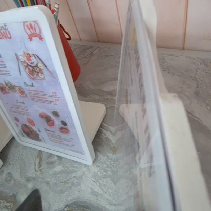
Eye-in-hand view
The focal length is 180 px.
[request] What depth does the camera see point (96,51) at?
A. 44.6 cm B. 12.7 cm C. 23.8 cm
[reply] A
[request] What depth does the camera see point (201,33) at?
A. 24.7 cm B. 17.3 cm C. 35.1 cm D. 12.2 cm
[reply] C
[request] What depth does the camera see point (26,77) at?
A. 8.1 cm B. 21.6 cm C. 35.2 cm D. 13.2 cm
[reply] B
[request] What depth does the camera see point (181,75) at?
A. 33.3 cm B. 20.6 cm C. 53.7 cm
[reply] A
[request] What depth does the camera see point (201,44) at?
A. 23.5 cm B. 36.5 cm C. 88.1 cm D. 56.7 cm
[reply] B
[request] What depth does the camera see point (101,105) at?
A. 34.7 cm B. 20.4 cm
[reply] A
